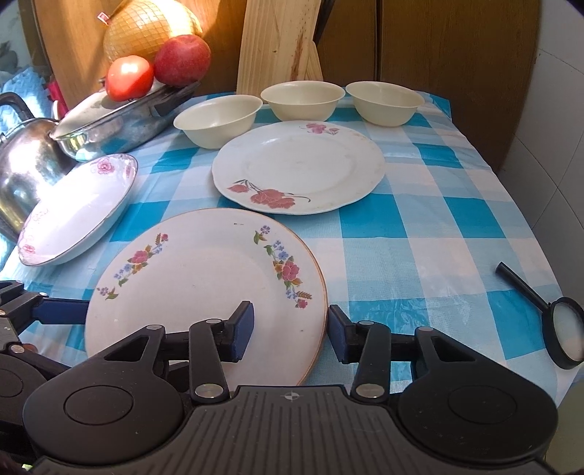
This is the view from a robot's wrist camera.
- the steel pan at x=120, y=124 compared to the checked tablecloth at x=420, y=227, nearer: the checked tablecloth
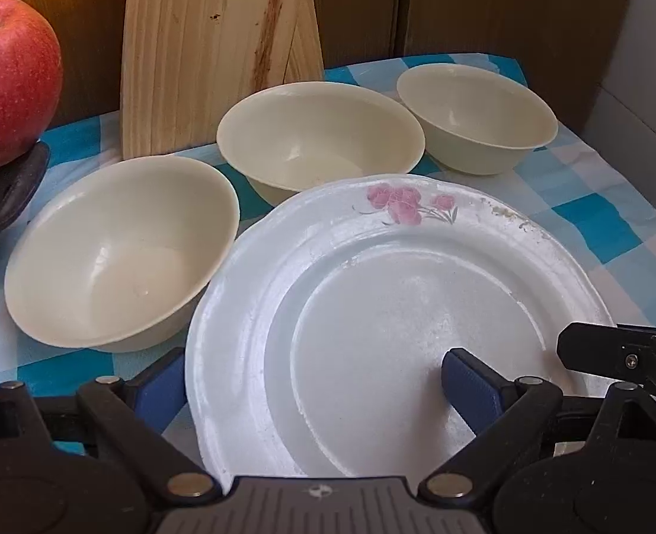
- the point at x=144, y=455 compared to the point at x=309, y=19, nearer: the point at x=144, y=455
